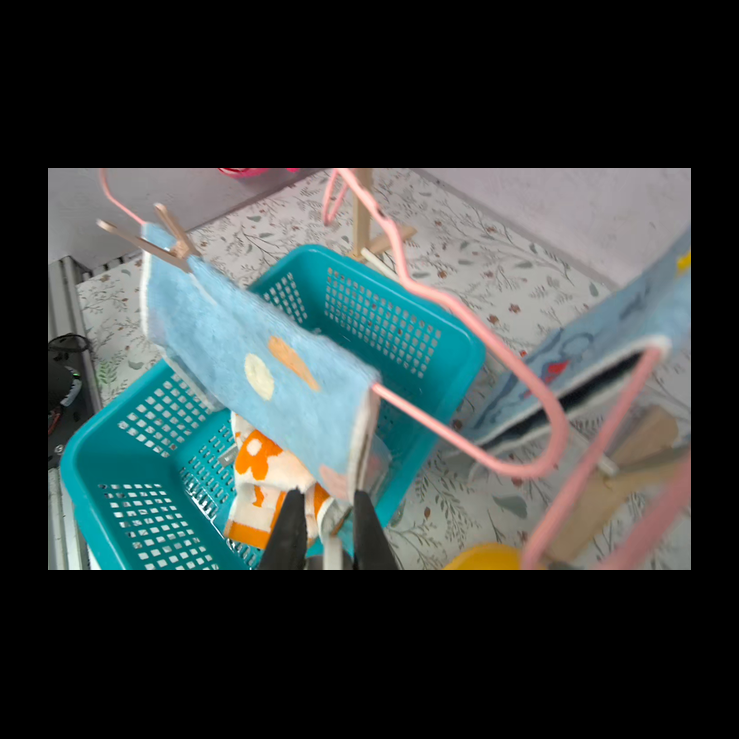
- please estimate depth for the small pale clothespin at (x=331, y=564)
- 7.8 centimetres
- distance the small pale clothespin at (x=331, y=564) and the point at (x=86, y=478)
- 29.5 centimetres
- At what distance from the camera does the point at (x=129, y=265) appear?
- 49.6 centimetres
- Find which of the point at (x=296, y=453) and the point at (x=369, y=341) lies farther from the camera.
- The point at (x=369, y=341)
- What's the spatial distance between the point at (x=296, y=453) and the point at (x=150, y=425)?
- 18.5 centimetres
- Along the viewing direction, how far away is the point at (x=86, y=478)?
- 24.1 centimetres
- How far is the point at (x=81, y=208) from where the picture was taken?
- 46.8 centimetres
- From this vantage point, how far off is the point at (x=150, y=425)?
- 30.1 centimetres
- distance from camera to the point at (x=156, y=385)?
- 28.9 centimetres
